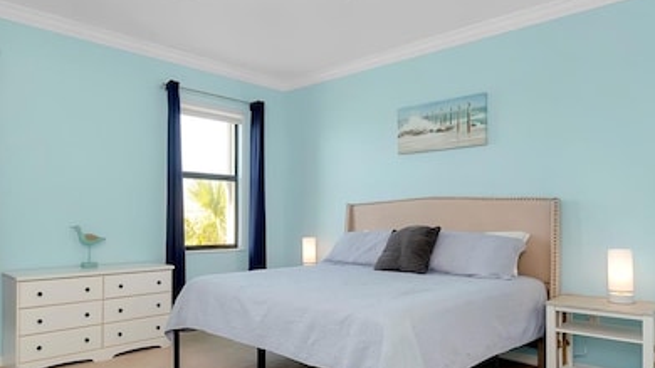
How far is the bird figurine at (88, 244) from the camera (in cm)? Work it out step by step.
Endpoints: (77, 224), (88, 268)
Physical size: about 37.2 cm
Size in pixels = sqrt((88 - 77)^2 + (268 - 224)^2) = 45 px
Focal length: about 490 px
Distance = focal length * physical size / size in pixels = 490 * 37.2 / 45 = 405.1 cm
